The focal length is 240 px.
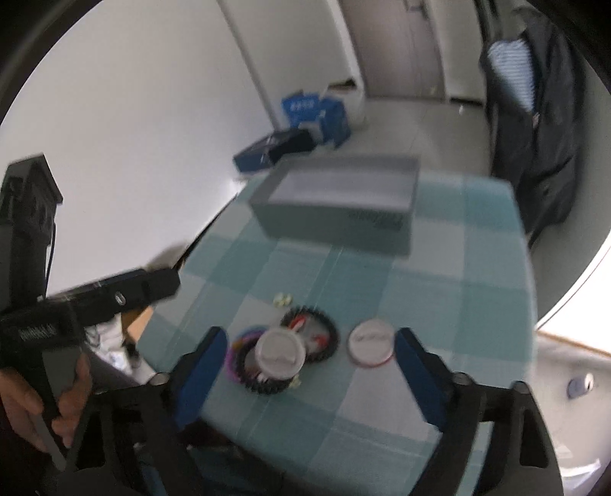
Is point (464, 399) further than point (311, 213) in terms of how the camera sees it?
No

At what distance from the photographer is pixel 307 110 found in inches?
45.98

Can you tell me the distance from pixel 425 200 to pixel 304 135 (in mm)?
997

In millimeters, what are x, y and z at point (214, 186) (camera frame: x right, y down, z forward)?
(-478, -382, 1038)

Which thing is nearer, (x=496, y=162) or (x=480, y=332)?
(x=480, y=332)

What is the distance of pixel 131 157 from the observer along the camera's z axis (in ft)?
2.155

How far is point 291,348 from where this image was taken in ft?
0.583

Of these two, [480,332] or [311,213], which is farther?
[311,213]

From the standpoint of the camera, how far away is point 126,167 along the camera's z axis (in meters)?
0.657

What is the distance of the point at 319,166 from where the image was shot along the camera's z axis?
0.294m

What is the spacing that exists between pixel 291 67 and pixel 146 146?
3.628 feet

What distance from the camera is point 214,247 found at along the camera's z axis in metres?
0.330

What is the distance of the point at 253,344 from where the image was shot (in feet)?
0.642

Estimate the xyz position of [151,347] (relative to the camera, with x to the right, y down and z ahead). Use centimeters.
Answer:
(-21.5, 11.1, 24.8)

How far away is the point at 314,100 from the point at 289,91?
0.309m

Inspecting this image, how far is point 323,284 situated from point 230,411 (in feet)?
0.518

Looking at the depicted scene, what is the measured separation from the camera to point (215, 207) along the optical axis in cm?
107.6
